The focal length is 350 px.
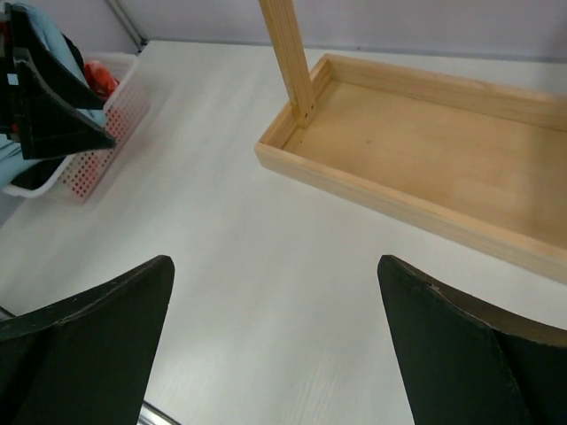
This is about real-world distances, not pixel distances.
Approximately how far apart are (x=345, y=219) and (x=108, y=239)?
41.9cm

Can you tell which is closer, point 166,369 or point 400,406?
point 400,406

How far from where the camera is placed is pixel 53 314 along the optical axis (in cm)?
8.3

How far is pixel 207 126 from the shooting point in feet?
2.276

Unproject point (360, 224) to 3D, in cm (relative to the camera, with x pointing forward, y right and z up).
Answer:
(50.7, 11.2, -1.3)

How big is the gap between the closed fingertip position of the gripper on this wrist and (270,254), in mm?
373

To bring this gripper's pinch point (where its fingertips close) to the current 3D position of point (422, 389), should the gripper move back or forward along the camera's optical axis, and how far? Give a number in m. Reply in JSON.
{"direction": "back", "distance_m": 0.045}

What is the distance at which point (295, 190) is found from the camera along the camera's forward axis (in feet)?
1.853

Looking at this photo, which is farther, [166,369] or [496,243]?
[166,369]

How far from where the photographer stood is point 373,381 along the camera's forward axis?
0.405 m

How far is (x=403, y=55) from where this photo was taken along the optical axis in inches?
25.83

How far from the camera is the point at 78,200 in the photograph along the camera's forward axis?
66.8 cm

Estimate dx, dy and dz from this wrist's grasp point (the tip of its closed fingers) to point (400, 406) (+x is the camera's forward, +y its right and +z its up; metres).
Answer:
(0.237, 0.136, -0.195)

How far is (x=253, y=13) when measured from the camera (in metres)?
0.746

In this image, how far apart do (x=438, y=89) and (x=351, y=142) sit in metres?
0.158

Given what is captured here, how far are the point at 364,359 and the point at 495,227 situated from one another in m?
0.221

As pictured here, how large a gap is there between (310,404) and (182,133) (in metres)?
0.545

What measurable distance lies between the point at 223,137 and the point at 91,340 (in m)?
0.613

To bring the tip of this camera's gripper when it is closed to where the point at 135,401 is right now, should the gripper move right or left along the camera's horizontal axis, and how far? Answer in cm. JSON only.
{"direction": "left", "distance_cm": 4.5}

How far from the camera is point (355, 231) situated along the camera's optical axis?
0.503m

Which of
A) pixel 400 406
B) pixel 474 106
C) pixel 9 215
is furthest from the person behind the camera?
pixel 9 215

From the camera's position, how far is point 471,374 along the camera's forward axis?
0.078m

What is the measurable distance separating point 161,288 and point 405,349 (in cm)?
9.2

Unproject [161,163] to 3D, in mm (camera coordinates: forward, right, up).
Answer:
(678, -238, 102)

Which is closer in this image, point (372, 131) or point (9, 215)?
point (372, 131)

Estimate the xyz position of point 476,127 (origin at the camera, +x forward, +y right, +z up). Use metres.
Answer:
(0.528, 0.296, 0.136)

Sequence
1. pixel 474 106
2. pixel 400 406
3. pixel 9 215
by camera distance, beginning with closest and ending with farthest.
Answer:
pixel 400 406, pixel 474 106, pixel 9 215
